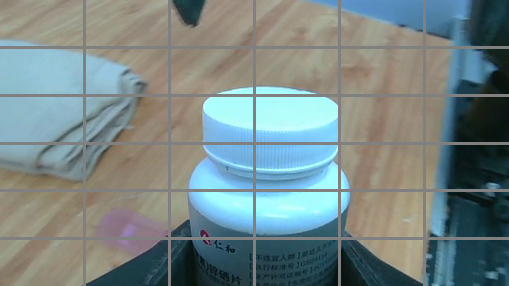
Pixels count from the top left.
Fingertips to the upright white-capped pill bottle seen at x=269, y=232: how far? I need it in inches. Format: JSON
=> {"result_in": 2.2}
